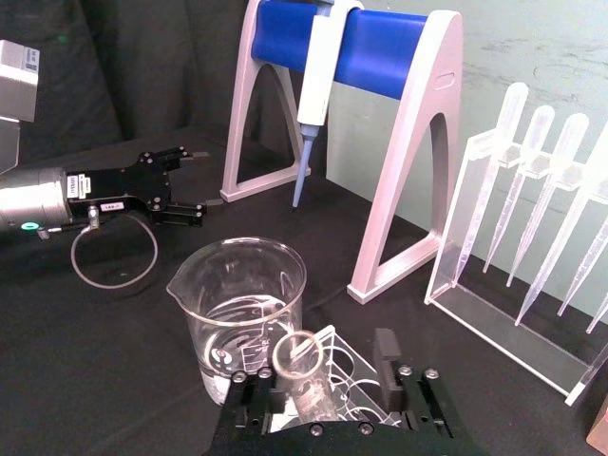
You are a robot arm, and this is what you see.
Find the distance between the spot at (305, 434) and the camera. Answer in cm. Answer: Approximately 10 cm.
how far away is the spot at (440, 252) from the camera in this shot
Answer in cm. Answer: The camera is 37 cm from the spot at (440, 252).
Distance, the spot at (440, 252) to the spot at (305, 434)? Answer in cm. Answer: Approximately 31 cm.
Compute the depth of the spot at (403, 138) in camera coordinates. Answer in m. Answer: It's 0.33 m away.
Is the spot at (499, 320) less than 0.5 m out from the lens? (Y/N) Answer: Y.
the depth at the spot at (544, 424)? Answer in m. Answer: 0.30 m or so.
